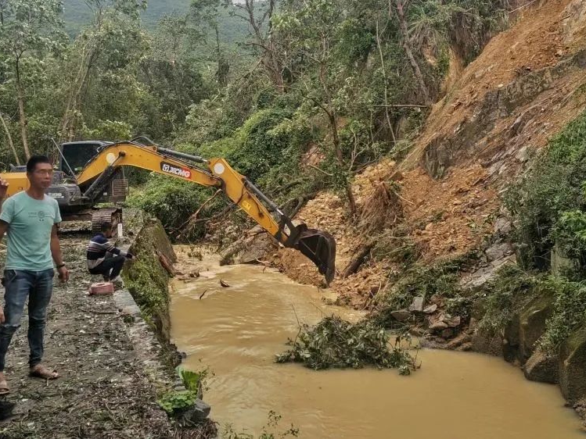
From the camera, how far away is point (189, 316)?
9.05 meters

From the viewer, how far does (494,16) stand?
1473 centimetres

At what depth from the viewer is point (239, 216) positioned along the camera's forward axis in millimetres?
15321

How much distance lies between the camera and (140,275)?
8799 millimetres

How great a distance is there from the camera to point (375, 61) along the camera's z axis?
1705 centimetres

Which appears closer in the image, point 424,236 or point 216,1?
point 424,236

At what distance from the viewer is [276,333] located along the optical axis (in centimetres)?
831

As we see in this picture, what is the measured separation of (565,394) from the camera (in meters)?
5.68

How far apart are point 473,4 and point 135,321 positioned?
12741 mm

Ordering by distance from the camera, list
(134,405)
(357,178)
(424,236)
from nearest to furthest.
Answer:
(134,405), (424,236), (357,178)

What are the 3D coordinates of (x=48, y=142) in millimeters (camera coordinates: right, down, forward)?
(-9928, -3127, 22310)

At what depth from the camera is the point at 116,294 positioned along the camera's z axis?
680cm

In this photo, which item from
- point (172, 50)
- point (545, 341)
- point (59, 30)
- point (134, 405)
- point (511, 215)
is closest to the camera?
point (134, 405)

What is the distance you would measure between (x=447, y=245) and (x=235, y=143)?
11968 mm

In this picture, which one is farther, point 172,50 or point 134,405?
point 172,50

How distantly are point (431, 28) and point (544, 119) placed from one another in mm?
5814

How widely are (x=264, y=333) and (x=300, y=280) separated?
320 centimetres

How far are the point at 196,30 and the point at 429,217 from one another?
2823cm

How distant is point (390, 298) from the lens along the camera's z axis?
28.3 feet

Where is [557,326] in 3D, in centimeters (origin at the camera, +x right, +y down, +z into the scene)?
(262, 106, 578)

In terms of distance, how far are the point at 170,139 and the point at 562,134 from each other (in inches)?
899

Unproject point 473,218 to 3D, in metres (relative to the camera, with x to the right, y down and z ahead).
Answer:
(3.03, -0.02, 9.70)

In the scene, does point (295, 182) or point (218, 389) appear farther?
point (295, 182)
